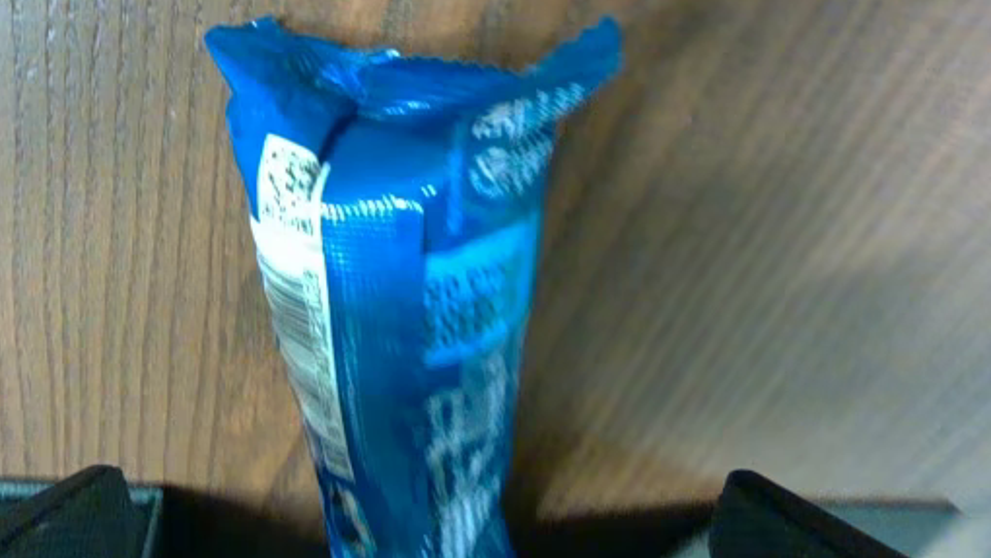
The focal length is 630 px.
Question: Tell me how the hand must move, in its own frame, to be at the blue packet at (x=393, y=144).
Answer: Left: 0.1 in / up: 2.1 in / forward: 0.3 in.

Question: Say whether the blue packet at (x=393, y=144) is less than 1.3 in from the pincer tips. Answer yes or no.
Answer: No.

